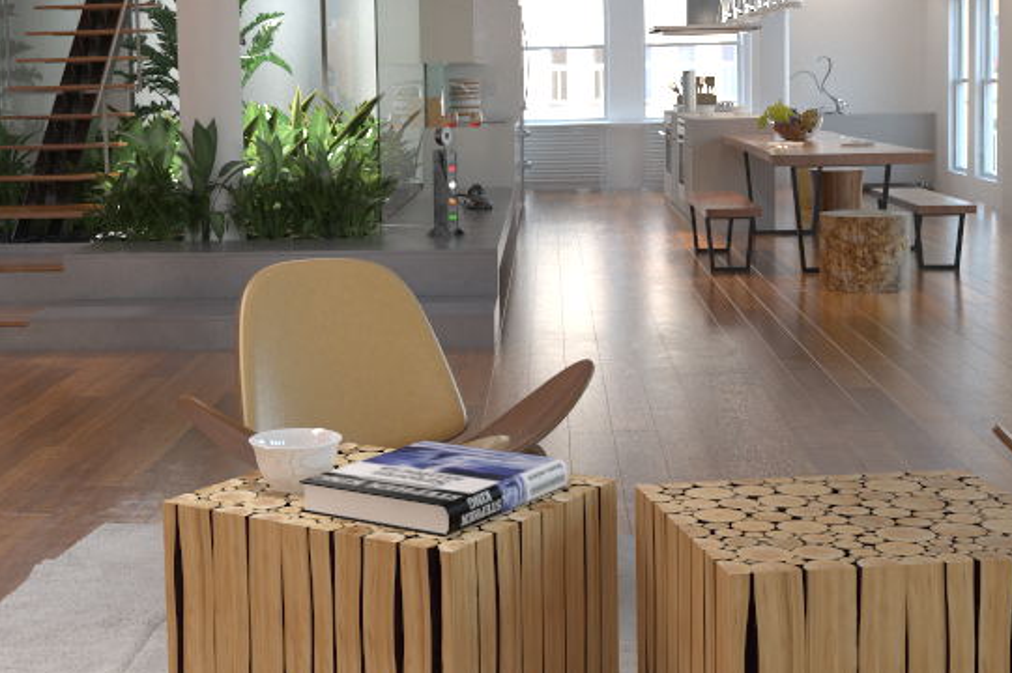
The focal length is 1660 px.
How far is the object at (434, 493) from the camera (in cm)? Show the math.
Edges: (303, 488), (567, 473)
True size ≈ 41.4 cm
Apparent size = sqrt((567 - 303)^2 + (488 - 473)^2) = 264 px
Distance from the camera = focal length * true size / apparent size = 1660 * 41.4 / 264 = 260.3 cm
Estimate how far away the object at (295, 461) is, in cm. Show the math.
Edges: (249, 441), (341, 441)
True size ≈ 14.9 cm
Apparent size = 341 - 249 = 92 px
Distance from the camera = focal length * true size / apparent size = 1660 * 14.9 / 92 = 268.8 cm
